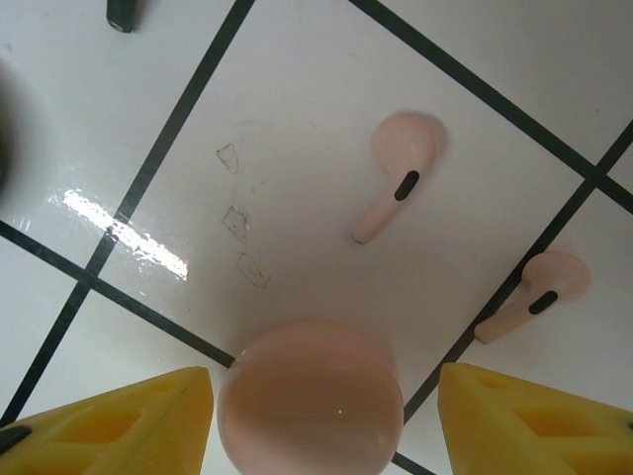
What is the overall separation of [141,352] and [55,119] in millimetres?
67

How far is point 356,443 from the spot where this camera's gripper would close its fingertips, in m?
0.021

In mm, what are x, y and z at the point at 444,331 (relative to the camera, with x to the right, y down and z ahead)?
(37, 26, 113)

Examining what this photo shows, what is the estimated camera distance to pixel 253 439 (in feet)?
0.328

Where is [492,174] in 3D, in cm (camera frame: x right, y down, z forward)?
(4.7, -1.8, 10.3)

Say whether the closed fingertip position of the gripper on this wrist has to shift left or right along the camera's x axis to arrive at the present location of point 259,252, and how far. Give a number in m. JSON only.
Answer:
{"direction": "left", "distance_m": 0.018}

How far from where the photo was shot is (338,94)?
98 millimetres

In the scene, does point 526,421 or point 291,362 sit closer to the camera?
point 526,421

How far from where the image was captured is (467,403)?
0.076 m

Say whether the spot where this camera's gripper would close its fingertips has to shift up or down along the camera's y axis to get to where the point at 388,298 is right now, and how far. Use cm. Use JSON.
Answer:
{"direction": "up", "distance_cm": 1.8}

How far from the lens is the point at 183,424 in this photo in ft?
0.253

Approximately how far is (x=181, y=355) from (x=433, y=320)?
0.243ft

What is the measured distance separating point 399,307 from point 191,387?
59 mm

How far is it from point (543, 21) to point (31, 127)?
0.431ft

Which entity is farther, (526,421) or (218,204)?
(218,204)

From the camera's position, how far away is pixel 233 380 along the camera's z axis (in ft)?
0.332

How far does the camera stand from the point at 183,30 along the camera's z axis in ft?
0.311

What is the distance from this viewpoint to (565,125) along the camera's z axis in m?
0.101

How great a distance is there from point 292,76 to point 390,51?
0.082 ft

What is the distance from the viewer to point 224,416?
10.1 cm

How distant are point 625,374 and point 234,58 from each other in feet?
0.470

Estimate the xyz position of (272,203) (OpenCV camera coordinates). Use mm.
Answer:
(-12, -10, 104)

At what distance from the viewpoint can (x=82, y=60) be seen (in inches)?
3.78

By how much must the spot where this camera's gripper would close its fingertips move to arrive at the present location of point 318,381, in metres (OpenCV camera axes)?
(-0.001, 0.001, 0.005)

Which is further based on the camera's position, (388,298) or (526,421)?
(388,298)
